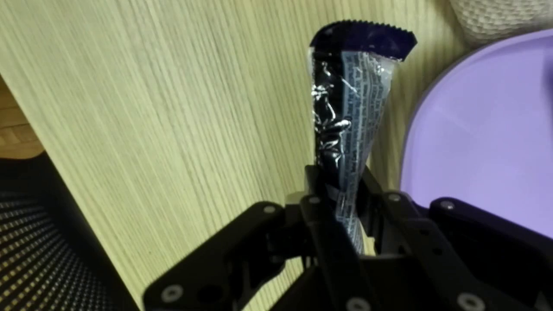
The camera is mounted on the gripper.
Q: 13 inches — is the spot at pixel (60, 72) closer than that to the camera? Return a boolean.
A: True
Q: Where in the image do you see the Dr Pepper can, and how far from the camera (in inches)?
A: Dr Pepper can not visible
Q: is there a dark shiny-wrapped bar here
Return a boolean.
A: True
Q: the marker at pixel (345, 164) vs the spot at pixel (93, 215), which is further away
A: No marker in this image
